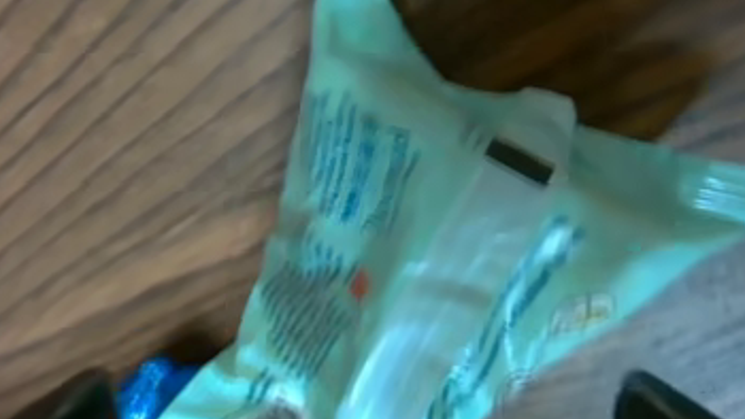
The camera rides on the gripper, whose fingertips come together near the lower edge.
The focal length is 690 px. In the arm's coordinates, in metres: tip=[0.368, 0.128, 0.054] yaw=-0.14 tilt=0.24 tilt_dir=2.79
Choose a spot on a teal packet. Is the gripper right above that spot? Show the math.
Teal packet: at (488, 228)
Going straight down, the gripper lands at: (389, 326)
Error right in the picture ≈ 0.015 m
Error up in the picture ≈ 0.018 m
Picture right, in the arm's axes = (cos(yaw), sin(yaw)) = (cos(-0.14), sin(-0.14)) = (0.990, -0.140)
Picture up, in the arm's axes = (-sin(yaw), cos(yaw)) = (0.140, 0.990)
Move = error right × picture right + error up × picture up = 0.015 × (0.990, -0.140) + 0.018 × (0.140, 0.990) = (0.017, 0.016) m
New position = tip + move = (0.368, 0.128) + (0.017, 0.016) = (0.385, 0.144) m
Length of the move = √(0.017² + 0.016²) = 0.023 m
Lined up (within 0.02 m)? 0.023 ≥ 0.02, so no
